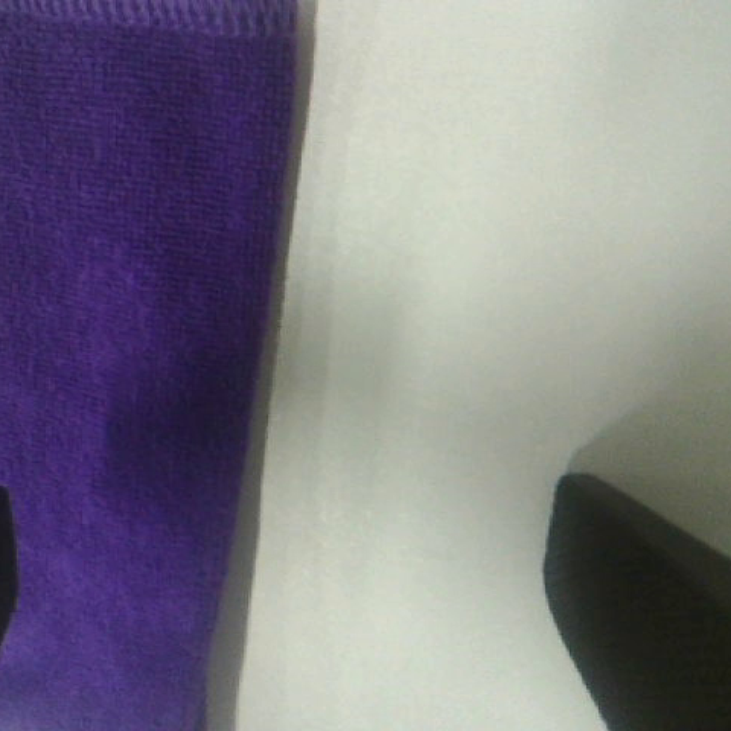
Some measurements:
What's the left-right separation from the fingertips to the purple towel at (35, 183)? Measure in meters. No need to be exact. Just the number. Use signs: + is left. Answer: +0.04
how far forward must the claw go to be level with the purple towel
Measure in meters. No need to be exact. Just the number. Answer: 0.04
